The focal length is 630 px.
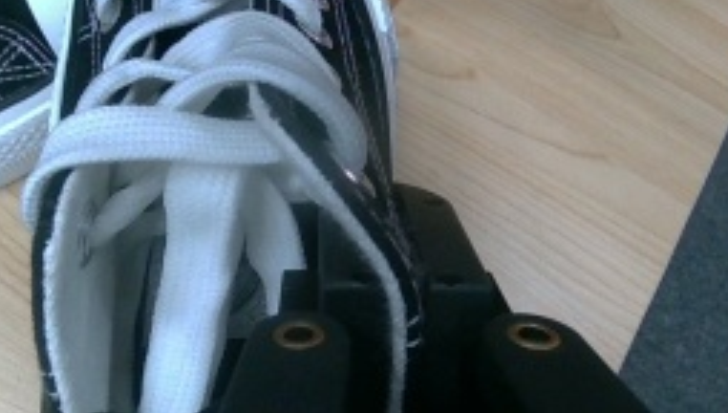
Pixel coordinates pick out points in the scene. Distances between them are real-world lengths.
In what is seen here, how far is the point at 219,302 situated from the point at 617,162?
220 mm

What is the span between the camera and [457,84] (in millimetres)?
269

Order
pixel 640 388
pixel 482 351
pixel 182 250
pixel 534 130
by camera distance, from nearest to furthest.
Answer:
pixel 482 351 → pixel 182 250 → pixel 534 130 → pixel 640 388

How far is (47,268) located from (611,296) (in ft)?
0.707

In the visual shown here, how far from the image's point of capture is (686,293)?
958 millimetres

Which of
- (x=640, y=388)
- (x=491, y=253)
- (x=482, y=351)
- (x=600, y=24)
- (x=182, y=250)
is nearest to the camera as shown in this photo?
(x=482, y=351)

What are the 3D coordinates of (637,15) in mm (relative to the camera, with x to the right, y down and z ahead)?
(128, -90, 302)

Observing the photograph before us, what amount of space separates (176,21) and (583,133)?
0.639 ft

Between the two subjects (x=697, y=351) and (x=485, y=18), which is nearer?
(x=485, y=18)

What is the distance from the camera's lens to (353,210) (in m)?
0.089

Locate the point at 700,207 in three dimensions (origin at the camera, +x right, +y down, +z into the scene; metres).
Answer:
(0.524, 0.002, 1.012)

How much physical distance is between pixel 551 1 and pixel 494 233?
0.120m

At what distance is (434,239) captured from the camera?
9.5 centimetres

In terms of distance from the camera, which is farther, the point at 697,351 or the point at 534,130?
the point at 697,351

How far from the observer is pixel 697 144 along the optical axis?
284 millimetres

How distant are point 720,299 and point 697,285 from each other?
1.56 inches

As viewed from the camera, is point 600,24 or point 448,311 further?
point 600,24

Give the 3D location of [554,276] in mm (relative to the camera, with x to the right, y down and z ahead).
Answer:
(74, 27, 249)

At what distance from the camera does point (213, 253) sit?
3.82 inches

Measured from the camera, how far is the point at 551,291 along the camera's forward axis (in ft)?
0.811

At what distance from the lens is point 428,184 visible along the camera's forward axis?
0.250 meters

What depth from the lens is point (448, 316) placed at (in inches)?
3.27
